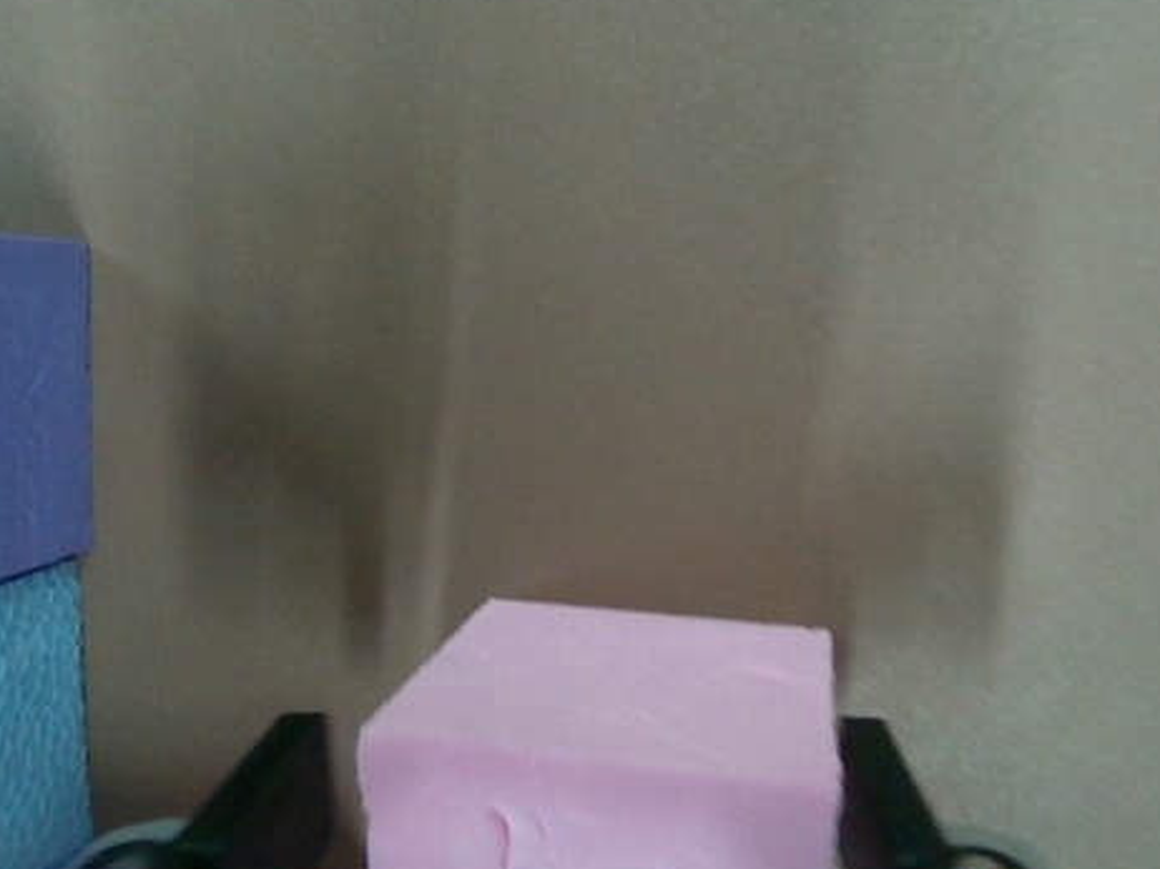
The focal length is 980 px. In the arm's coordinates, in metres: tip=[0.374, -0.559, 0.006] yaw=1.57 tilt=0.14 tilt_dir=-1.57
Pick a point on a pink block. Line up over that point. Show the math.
Pink block: pixel (603, 807)
Going straight down, the gripper lands at: (582, 783)
Offset right in the image ≈ 0.012 m
Offset up in the image ≈ 0.018 m, after correcting for the viewing angle (in raw pixels, the point is below the landing spot)
Image right, in the arm's axes = (cos(yaw), sin(yaw)) = (cos(1.57), sin(1.57)) = (0.001, 1.000)
Image up, in the arm's axes = (-sin(yaw), cos(yaw)) = (-1.000, 0.001)
Move = offset right · image right + offset up · image up = 0.012 · (0.001, 1.000) + 0.018 · (-1.000, 0.001) = (-0.018, 0.012) m
Goal = tip + move = (0.374, -0.559) + (-0.018, 0.012) = (0.356, -0.547) m
Length of the move = √((-0.018)² + 0.012²) = 0.022 m
Lined up to begin with (within 0.02 m)? 0.022 ≥ 0.02, so no
